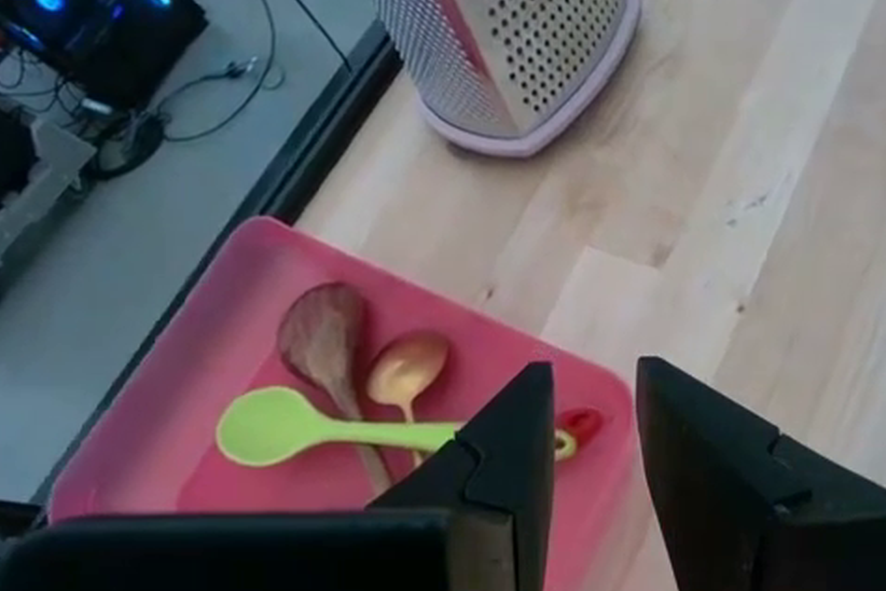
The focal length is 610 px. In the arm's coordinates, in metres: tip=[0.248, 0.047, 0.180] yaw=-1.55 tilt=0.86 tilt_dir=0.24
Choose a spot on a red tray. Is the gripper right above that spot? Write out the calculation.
Red tray: at (172, 399)
Going straight down, the gripper lands at: (661, 509)
Offset right in the image ~ -0.292 m
Offset up in the image ~ 0.071 m
Image right, in the arm's axes = (cos(yaw), sin(yaw)) = (cos(-1.55), sin(-1.55)) = (0.021, -1.000)
Image up, in the arm's axes = (-sin(yaw), cos(yaw)) = (1.000, 0.021)
Move = offset right * image right + offset up * image up = -0.292 * (0.021, -1.000) + 0.071 * (1.000, 0.021) = (0.065, 0.293) m
Target = tip + move = (0.248, 0.047) + (0.065, 0.293) = (0.313, 0.340) m
Length of the move = sqrt(0.065**2 + 0.293**2) = 0.300 m
Lined up (within 0.02 m)? 0.300 >= 0.02, so no
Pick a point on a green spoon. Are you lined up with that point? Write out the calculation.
Green spoon: at (304, 429)
Going straight down, the gripper lands at: (661, 509)
Offset right in the image ~ -0.188 m
Offset up in the image ~ 0.045 m
Image right, in the arm's axes = (cos(yaw), sin(yaw)) = (cos(-1.55), sin(-1.55)) = (0.021, -1.000)
Image up, in the arm's axes = (-sin(yaw), cos(yaw)) = (1.000, 0.021)
Move = offset right * image right + offset up * image up = -0.188 * (0.021, -1.000) + 0.045 * (1.000, 0.021) = (0.041, 0.189) m
Target = tip + move = (0.248, 0.047) + (0.041, 0.189) = (0.289, 0.236) m
Length of the move = sqrt(0.041**2 + 0.189**2) = 0.193 m
Lined up (within 0.02 m)? 0.193 >= 0.02, so no
